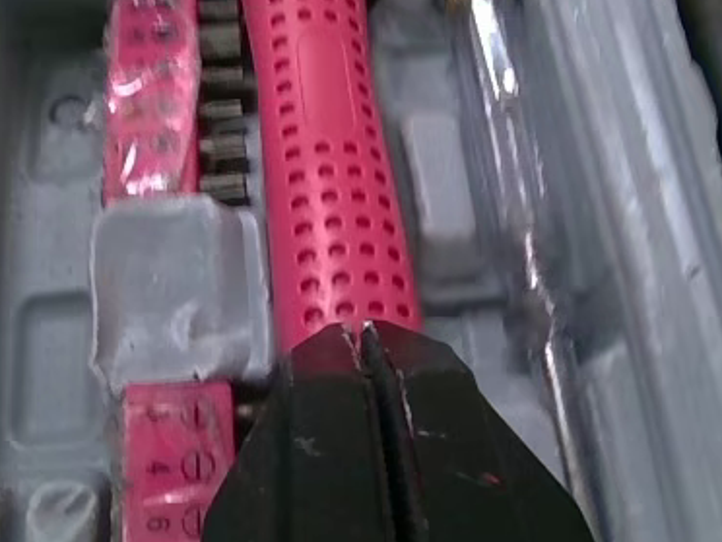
How far away from the viewer does point (x=39, y=298) sit (inches)? Answer: 5.1
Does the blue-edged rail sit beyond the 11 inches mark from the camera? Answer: Not visible
Based on this photo, what's the distance between point (x=2, y=406) and point (x=414, y=63) (inches)? Answer: 3.8
Point to a pink perforated handle, then give the depth in inches. Answer: (x=330, y=133), 5.1 inches
